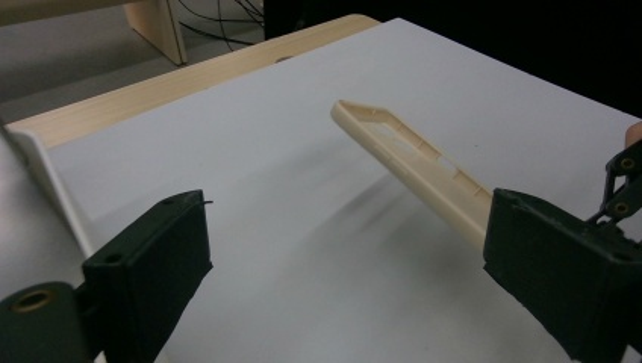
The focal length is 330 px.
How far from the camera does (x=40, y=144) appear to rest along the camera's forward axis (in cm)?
19.0

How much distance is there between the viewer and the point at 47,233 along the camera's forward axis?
20.3 centimetres

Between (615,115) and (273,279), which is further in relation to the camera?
(615,115)

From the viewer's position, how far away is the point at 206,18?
2009 millimetres

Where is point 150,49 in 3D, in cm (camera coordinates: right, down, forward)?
(-92.8, -72.4, 178.0)

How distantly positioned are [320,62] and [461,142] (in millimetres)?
225

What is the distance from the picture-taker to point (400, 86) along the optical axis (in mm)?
444

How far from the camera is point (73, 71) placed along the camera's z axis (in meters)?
1.593

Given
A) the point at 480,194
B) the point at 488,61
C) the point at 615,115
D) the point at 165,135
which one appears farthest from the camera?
the point at 488,61

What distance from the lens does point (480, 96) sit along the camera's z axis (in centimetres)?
44.2

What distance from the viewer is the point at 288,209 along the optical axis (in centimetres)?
29.3

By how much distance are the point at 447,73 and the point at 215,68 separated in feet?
1.105

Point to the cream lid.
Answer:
[412, 155]

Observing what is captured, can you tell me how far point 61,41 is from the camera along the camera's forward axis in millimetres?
1770

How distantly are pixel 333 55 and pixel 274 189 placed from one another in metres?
0.274

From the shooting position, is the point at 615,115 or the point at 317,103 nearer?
the point at 317,103

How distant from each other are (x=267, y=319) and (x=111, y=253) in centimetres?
18.2

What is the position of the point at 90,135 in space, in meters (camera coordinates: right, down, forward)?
(-0.235, -0.047, 0.333)
